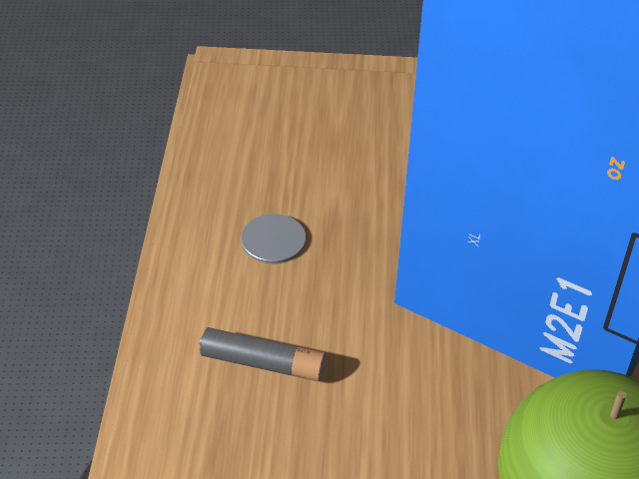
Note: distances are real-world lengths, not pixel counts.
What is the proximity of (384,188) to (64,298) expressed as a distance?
1633 mm

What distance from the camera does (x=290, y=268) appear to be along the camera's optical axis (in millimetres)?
443

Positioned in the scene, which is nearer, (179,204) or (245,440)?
(245,440)

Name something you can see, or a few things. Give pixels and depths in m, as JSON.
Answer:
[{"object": "coin", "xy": [274, 239], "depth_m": 0.451}]

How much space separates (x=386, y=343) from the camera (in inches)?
16.46

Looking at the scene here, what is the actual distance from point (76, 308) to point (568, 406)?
1754 mm

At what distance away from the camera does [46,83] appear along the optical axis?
8.021ft

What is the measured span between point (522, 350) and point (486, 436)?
36 mm

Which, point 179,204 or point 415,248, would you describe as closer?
point 415,248

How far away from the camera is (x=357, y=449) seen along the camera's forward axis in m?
0.387

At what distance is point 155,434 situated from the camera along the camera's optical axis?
0.390 m

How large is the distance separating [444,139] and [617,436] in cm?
10.5

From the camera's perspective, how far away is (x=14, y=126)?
2.348 meters

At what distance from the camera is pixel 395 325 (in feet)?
1.391

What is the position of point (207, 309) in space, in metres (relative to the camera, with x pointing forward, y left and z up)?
(0.428, 0.042, -0.026)

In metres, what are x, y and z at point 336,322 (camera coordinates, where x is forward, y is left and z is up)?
(0.425, -0.006, -0.031)

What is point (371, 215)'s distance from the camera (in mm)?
464

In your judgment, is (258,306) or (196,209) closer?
(258,306)
